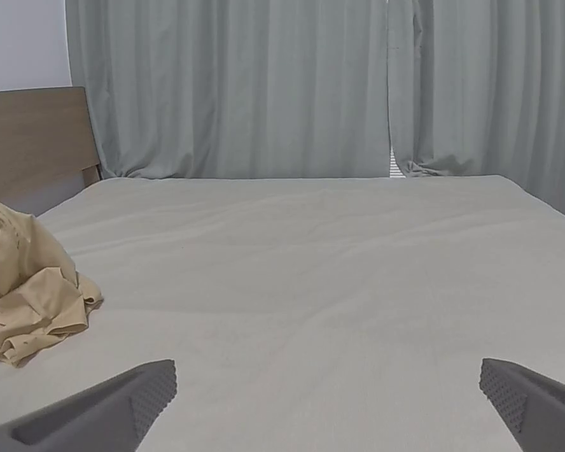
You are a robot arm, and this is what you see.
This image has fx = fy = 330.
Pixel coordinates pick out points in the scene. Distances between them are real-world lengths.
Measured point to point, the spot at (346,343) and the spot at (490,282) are 34.4 cm apart.
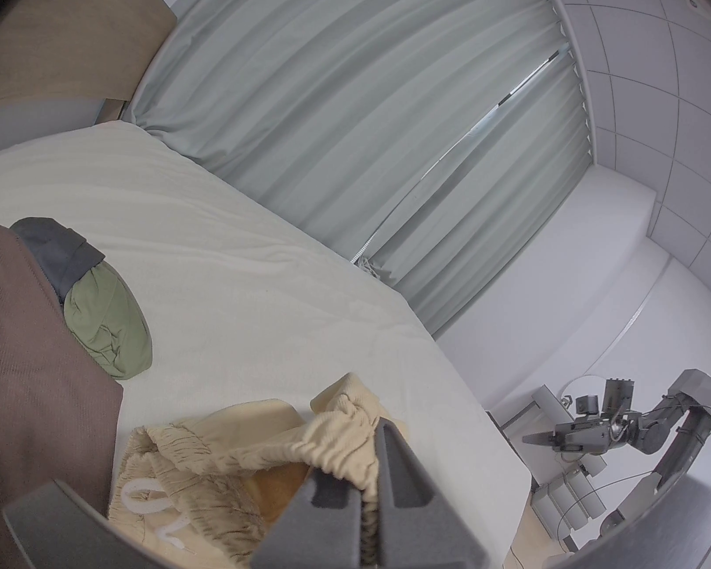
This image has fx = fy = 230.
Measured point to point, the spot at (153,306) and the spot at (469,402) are 114.4 cm apart.
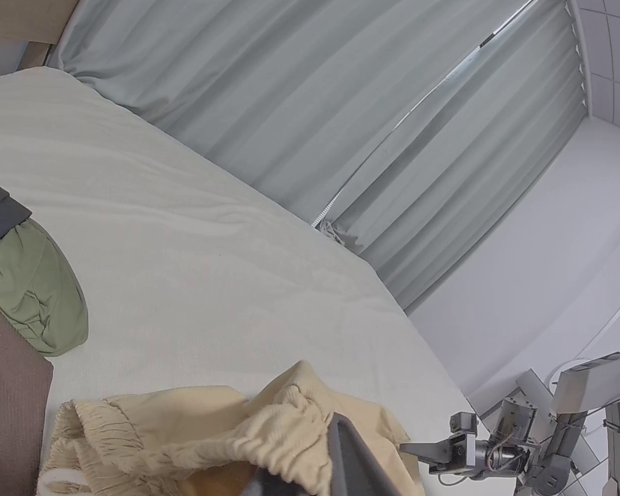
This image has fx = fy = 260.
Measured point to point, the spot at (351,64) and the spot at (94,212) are 111.9 cm apart.
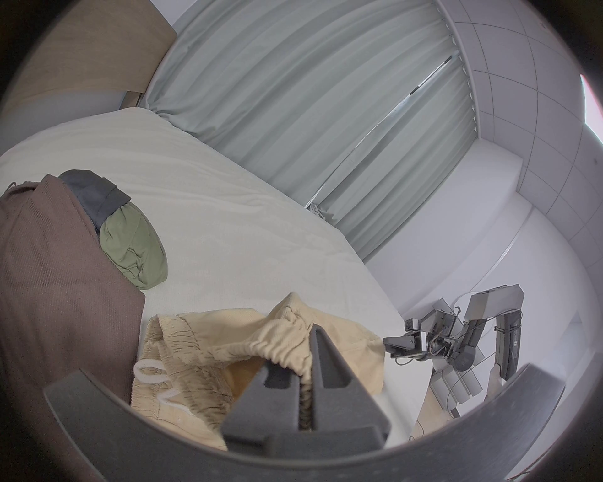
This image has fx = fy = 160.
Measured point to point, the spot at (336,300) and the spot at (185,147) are 91.7 cm apart.
